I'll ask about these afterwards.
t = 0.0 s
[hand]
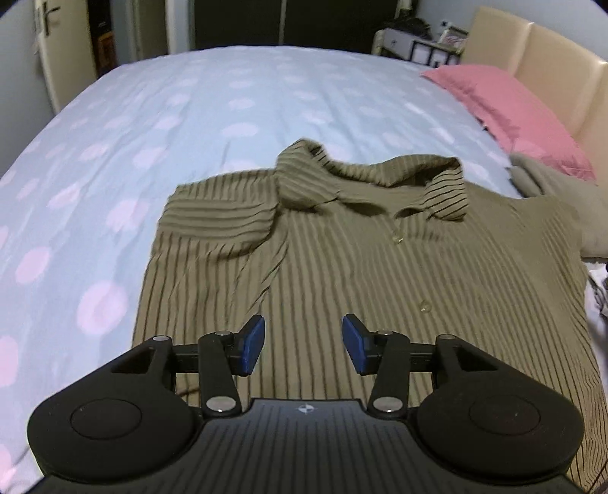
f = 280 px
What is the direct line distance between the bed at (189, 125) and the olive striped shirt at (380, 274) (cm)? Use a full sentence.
The estimated distance from the olive striped shirt at (380, 274) to the bed at (189, 125) is 46.7 cm.
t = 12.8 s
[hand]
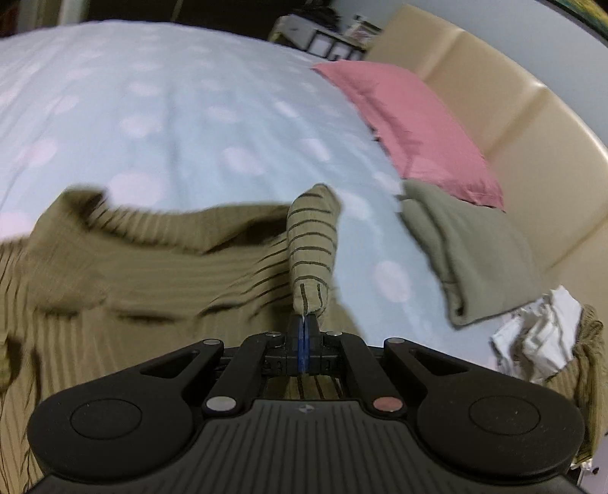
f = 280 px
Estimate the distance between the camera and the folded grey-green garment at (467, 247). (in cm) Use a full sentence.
The camera sees the folded grey-green garment at (467, 247) at a depth of 43.4 cm.
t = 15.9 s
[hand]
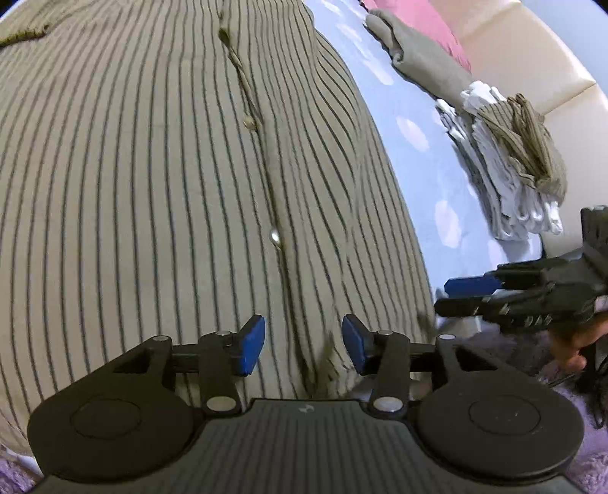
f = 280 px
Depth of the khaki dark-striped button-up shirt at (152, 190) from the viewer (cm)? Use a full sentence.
Seen from the camera, the khaki dark-striped button-up shirt at (152, 190) lies at a depth of 17.0 cm.
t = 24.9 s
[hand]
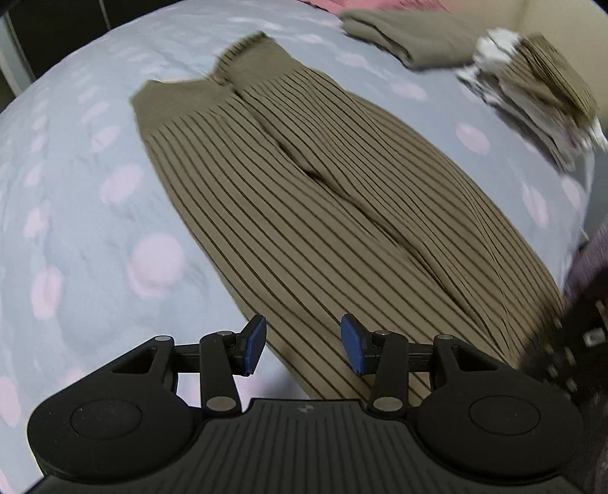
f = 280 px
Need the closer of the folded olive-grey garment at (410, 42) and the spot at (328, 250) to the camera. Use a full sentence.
In the depth comparison of the folded olive-grey garment at (410, 42) and the spot at (328, 250), the closer one is the spot at (328, 250).
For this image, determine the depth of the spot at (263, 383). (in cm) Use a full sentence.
As far as I can tell, the spot at (263, 383) is 22.1 cm from the camera.
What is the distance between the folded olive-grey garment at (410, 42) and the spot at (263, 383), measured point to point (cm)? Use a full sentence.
distance from the folded olive-grey garment at (410, 42) to the spot at (263, 383) is roughly 63.7 cm
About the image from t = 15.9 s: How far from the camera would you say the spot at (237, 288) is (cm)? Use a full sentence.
In camera coordinates, the spot at (237, 288) has a depth of 18.3 cm.
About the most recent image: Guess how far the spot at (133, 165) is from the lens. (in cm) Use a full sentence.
The scene depth at the spot at (133, 165) is 32.9 cm.
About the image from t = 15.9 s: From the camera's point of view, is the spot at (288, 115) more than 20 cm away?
yes
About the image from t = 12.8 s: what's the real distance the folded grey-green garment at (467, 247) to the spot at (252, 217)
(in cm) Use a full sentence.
The distance of the folded grey-green garment at (467, 247) from the spot at (252, 217) is about 36.6 cm.
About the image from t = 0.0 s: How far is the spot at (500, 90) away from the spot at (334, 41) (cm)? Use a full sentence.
The distance from the spot at (500, 90) to the spot at (334, 41) is 136.1 cm.
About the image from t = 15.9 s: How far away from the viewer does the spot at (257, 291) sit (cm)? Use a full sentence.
The camera sees the spot at (257, 291) at a depth of 19.0 cm.
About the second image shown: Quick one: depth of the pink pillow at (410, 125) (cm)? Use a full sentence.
The camera sees the pink pillow at (410, 125) at a depth of 68.5 cm.
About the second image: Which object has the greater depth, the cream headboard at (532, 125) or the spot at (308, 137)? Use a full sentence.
Ranking the cream headboard at (532, 125) and the spot at (308, 137) by depth, the farther comes out as the cream headboard at (532, 125).
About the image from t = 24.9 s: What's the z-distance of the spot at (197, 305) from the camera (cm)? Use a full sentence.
The z-distance from the camera to the spot at (197, 305) is 25.0 cm.
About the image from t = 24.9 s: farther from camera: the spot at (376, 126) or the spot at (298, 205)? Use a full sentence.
Comparing the spot at (376, 126) with the spot at (298, 205), the object at greater depth is the spot at (376, 126).
